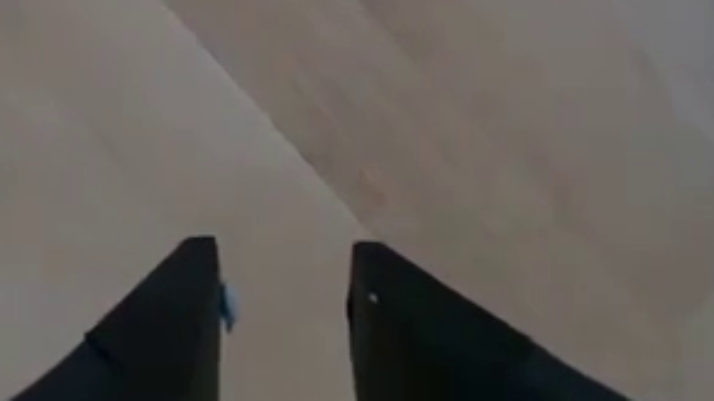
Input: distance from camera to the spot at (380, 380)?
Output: Roughly 8.9 cm.
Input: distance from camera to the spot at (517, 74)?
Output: Roughly 24.2 cm.
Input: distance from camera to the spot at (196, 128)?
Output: Roughly 24.9 cm.
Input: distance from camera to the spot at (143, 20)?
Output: Roughly 25.1 cm.
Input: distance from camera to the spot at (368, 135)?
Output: Roughly 24.5 cm.
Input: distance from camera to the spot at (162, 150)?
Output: Roughly 25.0 cm.
